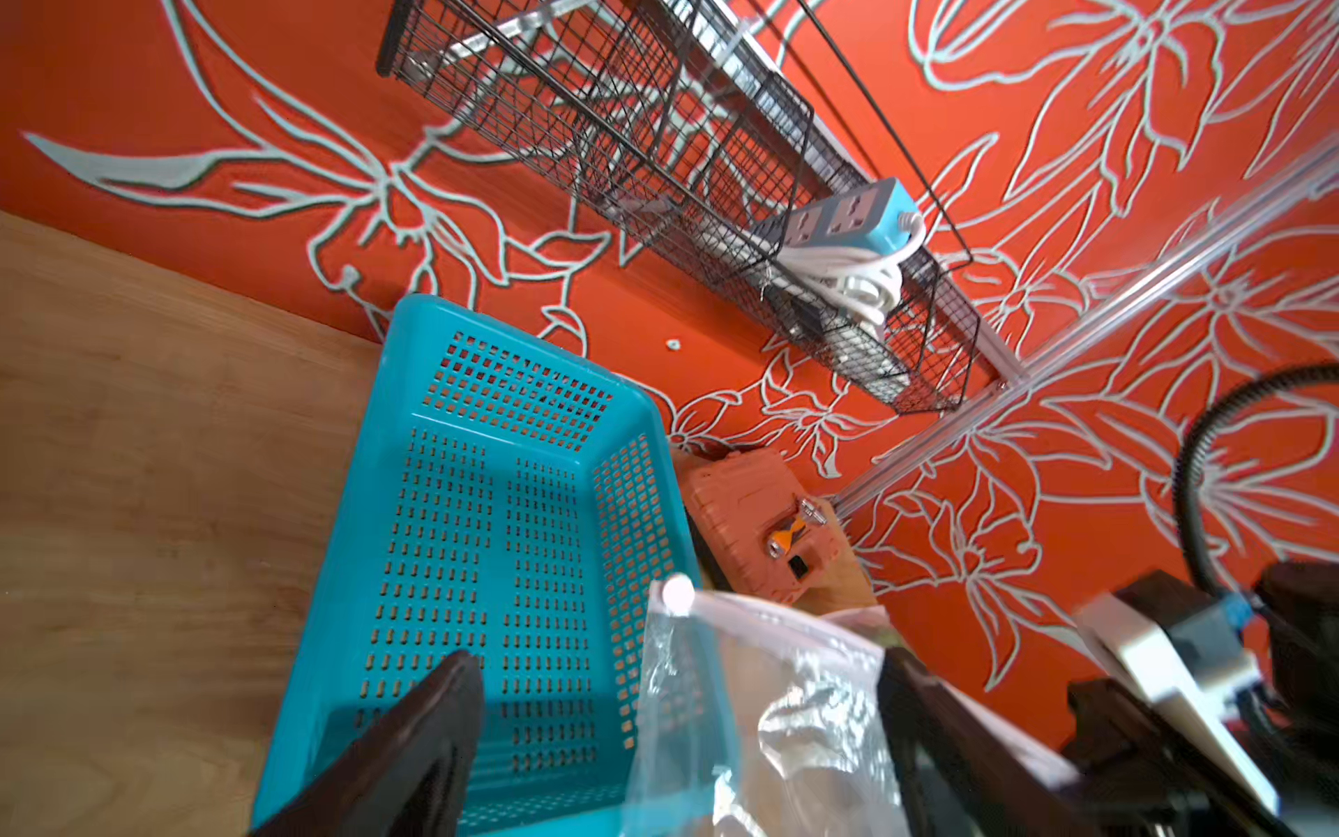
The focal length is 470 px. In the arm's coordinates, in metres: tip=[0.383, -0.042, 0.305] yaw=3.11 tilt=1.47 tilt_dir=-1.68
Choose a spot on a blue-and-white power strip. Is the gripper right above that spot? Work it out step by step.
Blue-and-white power strip: pixel (849, 217)
Where the gripper would land: below the picture
Offset right in the picture: about 0.093 m
Offset up in the picture: about 0.303 m
Picture right, in the arm's axes = (cos(yaw), sin(yaw)) = (cos(3.11), sin(3.11)) = (-1.000, 0.032)
Picture up, in the arm's axes = (-sin(yaw), cos(yaw)) = (-0.032, -1.000)
Move = offset right * picture right + offset up * picture up = 0.093 * (-1.000, 0.032) + 0.303 * (-0.032, -1.000) = (-0.103, -0.300) m
Goal = tip + move = (0.383, -0.042) + (-0.103, -0.300) = (0.280, -0.342) m
Distance to move = sqrt((-0.103)^2 + (-0.300)^2) = 0.317 m
Lined up (within 0.02 m)? 0.317 >= 0.02, so no
